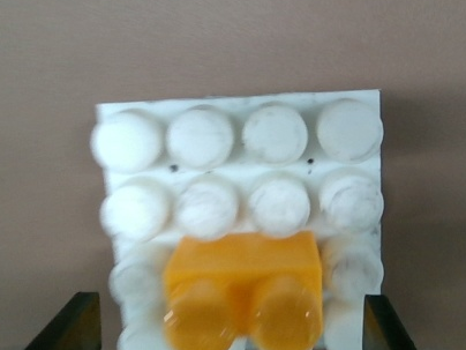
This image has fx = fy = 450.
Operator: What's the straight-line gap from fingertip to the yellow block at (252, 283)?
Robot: 0.6 in.
